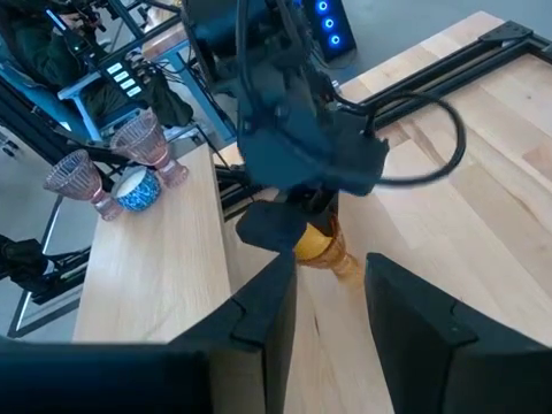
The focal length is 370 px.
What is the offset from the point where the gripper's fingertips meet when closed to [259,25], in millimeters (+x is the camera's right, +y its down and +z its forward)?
(-29, -146, 155)

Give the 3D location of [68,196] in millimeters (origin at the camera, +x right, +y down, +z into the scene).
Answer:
(-273, -15, 508)

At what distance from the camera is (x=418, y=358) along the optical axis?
0.225ft

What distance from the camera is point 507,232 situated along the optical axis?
41.7 centimetres

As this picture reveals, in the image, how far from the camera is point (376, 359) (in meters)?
0.398

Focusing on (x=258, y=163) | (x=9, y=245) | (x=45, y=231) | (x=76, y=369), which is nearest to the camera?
(x=76, y=369)

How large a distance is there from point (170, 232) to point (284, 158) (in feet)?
0.832

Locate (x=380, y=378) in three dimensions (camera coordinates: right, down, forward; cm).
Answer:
(11.0, 18.0, 38.4)

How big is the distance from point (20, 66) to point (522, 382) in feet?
7.506

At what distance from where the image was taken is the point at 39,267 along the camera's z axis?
73.7 cm

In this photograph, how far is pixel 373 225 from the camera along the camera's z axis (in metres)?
0.513

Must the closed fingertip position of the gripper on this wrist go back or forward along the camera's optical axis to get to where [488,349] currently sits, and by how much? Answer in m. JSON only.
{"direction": "back", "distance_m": 0.054}

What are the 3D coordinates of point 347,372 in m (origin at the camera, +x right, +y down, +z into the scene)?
(0.079, 0.181, 0.404)

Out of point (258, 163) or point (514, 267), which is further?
point (514, 267)

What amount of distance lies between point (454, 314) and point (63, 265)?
2.771 feet

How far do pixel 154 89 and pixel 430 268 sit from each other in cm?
190.4

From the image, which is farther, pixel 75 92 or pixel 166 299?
pixel 75 92

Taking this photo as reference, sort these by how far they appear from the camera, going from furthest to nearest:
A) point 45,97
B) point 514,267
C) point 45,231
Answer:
point 45,231
point 45,97
point 514,267

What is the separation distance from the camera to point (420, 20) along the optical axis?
2580 mm

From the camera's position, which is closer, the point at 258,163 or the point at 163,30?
the point at 258,163

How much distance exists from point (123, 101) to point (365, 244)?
6.116 ft

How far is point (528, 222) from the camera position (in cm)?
41.3

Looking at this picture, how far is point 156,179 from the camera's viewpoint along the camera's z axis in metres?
0.530

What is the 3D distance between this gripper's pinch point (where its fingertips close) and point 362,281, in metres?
0.377

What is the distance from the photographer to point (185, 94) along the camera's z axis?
2296mm

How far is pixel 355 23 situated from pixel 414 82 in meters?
2.689

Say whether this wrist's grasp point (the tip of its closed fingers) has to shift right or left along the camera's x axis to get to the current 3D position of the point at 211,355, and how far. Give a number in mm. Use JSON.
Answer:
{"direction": "left", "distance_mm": 24}
